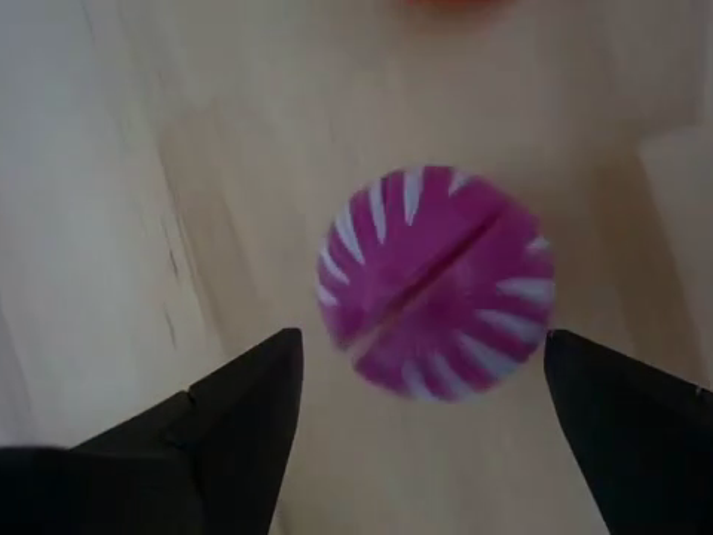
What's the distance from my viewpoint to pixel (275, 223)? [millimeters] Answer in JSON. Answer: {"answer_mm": 155}
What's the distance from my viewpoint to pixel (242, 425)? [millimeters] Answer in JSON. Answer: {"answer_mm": 73}
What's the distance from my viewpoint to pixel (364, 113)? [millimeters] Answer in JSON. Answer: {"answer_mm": 139}
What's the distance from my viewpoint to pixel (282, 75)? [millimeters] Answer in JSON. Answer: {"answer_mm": 148}
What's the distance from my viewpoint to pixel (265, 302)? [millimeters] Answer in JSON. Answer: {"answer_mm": 160}
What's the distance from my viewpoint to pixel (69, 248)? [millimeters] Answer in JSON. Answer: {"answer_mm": 195}
